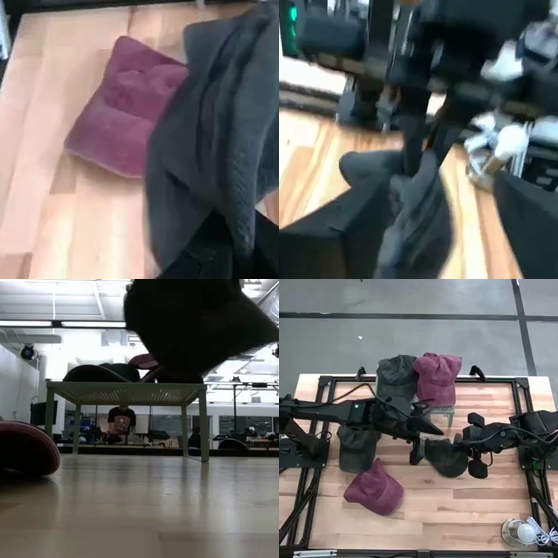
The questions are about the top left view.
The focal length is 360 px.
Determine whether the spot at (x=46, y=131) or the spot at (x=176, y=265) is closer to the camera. the spot at (x=176, y=265)
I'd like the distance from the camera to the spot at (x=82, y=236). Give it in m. approximately 0.413 m
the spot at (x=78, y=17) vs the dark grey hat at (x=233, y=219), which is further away the spot at (x=78, y=17)
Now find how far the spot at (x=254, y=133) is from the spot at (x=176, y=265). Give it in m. approximately 0.044 m
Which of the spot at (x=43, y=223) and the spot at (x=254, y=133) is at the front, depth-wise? the spot at (x=254, y=133)
